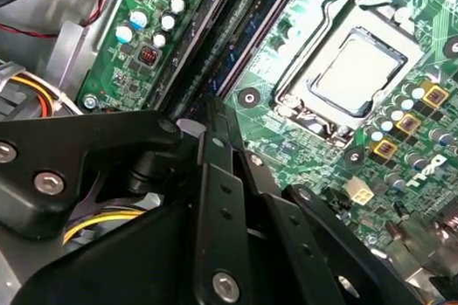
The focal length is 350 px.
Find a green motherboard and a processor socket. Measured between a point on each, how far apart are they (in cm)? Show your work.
Green motherboard: at (374, 128), depth ≈ 19.1 cm
Processor socket: at (358, 55), depth ≈ 17.0 cm
Offset across the image ≈ 4.0 cm
Depth offset = 19.1 - 17.0 = 2.1 cm
Total distance = √(offset across the image² + depth offset²) = √(4.0² + 2.1²) = 4.5 cm
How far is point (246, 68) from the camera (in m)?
0.18
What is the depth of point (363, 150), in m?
0.20
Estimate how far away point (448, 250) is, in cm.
20.5
